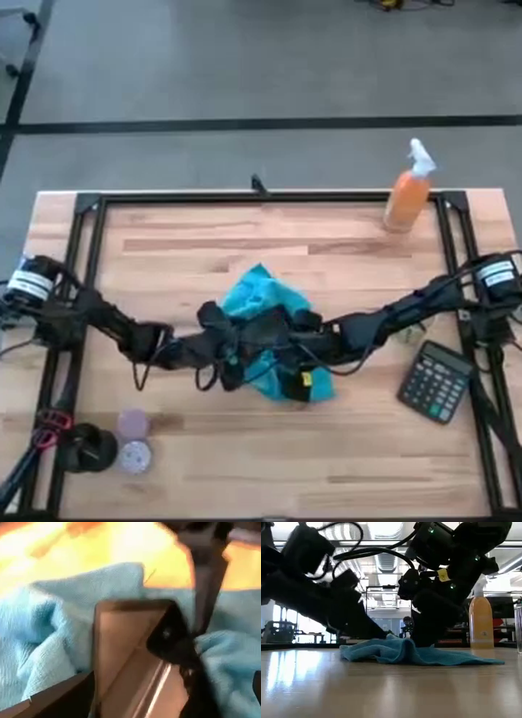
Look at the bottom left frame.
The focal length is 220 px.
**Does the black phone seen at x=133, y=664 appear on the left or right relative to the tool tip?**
left

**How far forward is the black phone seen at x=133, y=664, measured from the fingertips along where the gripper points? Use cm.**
5.5 centimetres

